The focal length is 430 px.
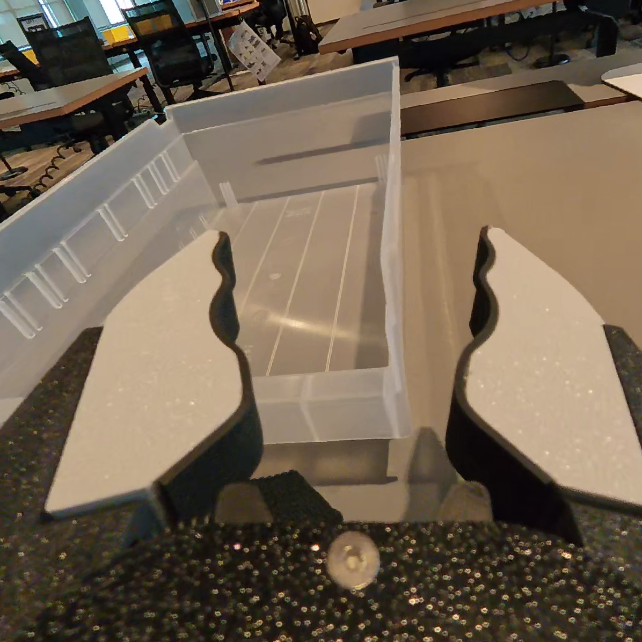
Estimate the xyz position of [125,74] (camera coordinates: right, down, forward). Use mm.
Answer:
(-1018, -1305, 2220)

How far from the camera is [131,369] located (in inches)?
3.26

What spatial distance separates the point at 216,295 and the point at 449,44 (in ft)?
6.111

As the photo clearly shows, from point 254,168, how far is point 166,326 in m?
0.343

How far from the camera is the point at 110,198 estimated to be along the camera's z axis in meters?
0.305

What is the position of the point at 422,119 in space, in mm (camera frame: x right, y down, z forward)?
(122, -242, 480)

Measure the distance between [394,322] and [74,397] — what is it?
0.322 ft

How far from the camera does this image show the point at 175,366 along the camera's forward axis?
0.271 feet

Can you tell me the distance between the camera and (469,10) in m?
1.320

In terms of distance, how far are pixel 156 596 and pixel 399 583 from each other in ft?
0.085

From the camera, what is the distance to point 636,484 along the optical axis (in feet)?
0.197

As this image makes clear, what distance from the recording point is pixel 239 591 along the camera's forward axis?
51 millimetres

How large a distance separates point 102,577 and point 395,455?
15.5 cm

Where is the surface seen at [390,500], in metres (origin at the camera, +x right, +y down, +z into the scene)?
(0.029, 0.070, 0.182)

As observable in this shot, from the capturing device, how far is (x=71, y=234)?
273 mm

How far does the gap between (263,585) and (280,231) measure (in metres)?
0.336

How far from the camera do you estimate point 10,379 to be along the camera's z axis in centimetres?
23.6

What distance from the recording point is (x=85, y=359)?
0.085 metres
